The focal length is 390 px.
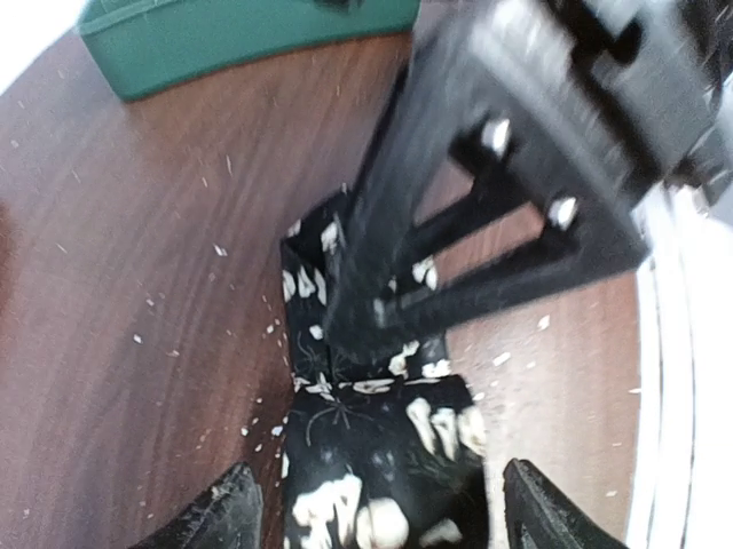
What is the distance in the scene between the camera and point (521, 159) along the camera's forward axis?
0.223 ft

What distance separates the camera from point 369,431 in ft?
0.36

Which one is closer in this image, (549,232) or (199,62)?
(549,232)

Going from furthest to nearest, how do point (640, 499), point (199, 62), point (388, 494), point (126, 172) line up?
point (199, 62)
point (126, 172)
point (640, 499)
point (388, 494)

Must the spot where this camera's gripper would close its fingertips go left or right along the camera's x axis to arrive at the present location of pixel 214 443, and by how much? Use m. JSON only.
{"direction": "left", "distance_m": 0.077}

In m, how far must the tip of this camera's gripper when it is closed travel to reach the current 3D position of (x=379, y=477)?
0.008

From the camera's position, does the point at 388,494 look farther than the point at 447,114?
Yes

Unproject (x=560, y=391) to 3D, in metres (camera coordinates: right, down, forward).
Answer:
(0.093, 0.054, 0.176)

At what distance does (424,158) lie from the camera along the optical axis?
0.07 metres

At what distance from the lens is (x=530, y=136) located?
2.49 inches

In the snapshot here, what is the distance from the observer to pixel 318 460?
0.342ft

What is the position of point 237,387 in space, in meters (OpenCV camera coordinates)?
(-0.066, 0.048, 0.171)

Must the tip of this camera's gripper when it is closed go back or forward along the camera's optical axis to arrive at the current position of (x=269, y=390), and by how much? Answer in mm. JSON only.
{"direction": "forward", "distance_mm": 78}

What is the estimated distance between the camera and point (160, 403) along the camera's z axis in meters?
0.16

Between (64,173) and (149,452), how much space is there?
23.0cm

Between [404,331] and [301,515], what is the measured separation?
61 mm

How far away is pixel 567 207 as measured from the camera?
7.2cm

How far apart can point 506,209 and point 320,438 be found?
0.10 m

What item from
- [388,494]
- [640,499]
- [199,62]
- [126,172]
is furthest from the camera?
[199,62]

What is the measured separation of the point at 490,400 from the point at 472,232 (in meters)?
0.09

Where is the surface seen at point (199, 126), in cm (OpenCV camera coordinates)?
(-13.0, -11.6, 24.5)

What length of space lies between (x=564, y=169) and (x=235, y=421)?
0.542 ft

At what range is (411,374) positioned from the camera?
6.68 inches

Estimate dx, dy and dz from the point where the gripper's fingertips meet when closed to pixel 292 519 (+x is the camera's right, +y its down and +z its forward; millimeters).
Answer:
(-25, 15, 1)

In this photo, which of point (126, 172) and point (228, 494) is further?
point (126, 172)

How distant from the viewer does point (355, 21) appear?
278 mm

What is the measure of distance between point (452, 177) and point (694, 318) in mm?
190
